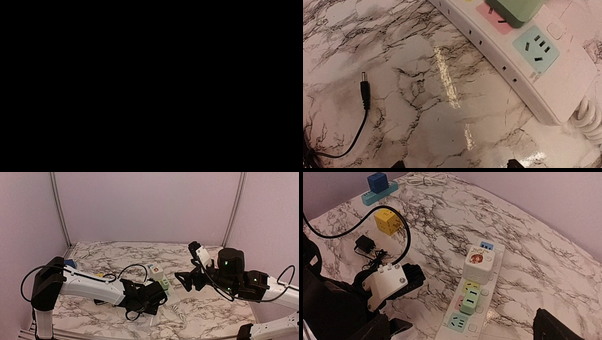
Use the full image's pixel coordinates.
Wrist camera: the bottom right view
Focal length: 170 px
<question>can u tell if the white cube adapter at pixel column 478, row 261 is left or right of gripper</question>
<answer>right</answer>
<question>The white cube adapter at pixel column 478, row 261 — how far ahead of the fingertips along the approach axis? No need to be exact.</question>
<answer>around 22 centimetres</answer>
